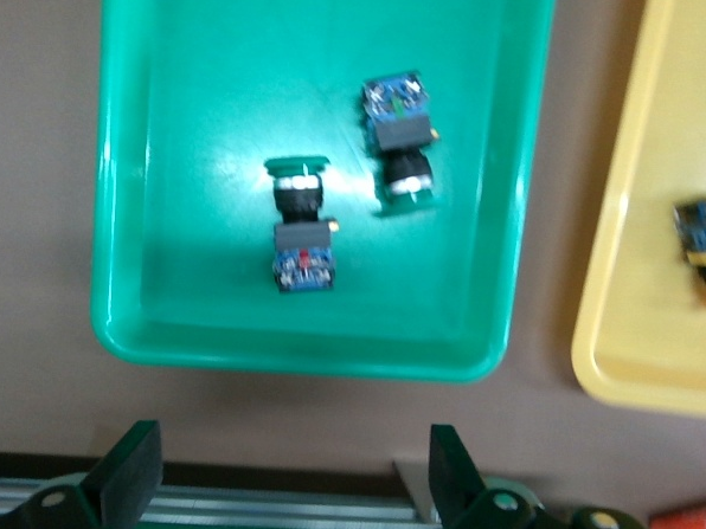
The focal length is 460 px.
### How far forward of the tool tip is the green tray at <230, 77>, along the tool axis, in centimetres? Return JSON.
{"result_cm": 13.6}

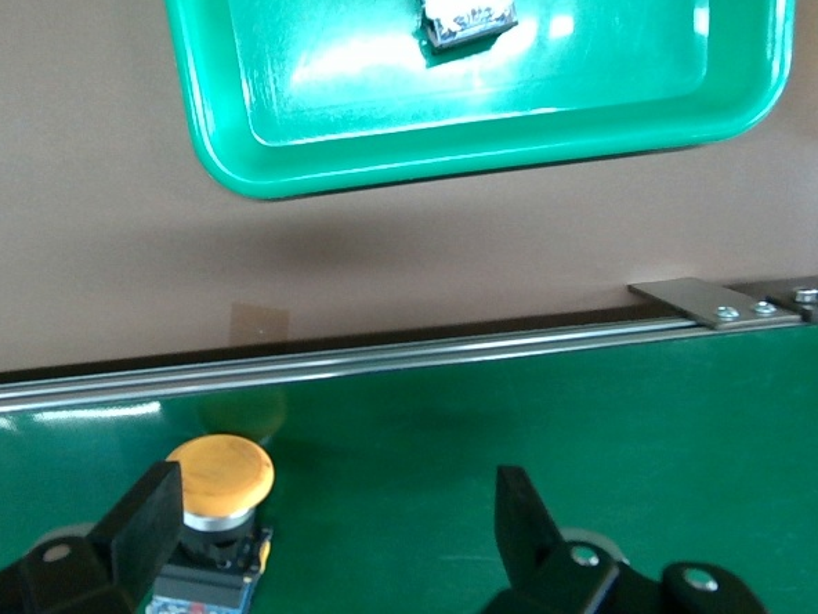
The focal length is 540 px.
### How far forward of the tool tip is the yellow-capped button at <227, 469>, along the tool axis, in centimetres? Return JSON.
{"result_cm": 2.5}

